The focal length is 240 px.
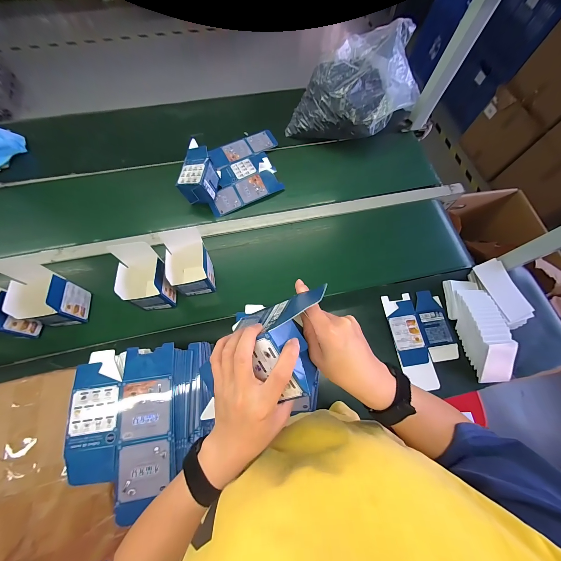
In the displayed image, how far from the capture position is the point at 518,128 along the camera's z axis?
50.03 inches

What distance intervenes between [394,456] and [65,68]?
2820mm

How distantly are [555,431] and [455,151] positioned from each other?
63.01 inches

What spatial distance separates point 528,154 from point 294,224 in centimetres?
154.4

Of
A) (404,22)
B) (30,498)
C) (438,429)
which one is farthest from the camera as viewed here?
(404,22)

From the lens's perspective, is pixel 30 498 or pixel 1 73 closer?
pixel 30 498

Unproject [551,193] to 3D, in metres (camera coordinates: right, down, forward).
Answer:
(1.412, -0.452, 1.268)

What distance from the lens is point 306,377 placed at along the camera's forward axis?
251 mm

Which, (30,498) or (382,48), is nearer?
(30,498)

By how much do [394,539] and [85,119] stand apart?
3.655 ft

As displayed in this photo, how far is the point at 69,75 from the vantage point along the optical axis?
5.807 ft

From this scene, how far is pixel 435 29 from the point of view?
1.605 m

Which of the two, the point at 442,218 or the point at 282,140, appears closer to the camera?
the point at 442,218

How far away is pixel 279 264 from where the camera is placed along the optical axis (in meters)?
0.726

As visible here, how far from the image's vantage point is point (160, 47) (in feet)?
6.373

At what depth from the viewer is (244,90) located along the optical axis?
214.1 cm

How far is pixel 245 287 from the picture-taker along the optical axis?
0.702 m

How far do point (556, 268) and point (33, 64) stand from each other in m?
3.093

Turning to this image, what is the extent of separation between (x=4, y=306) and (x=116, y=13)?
8.288 feet

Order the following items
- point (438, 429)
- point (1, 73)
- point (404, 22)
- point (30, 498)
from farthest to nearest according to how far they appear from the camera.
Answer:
1. point (1, 73)
2. point (404, 22)
3. point (30, 498)
4. point (438, 429)

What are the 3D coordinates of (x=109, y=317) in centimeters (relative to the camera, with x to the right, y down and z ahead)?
(-49.9, 10.8, 70.9)

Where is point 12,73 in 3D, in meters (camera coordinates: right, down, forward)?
(-1.706, -1.318, 1.549)

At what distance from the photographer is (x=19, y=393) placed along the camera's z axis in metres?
0.444
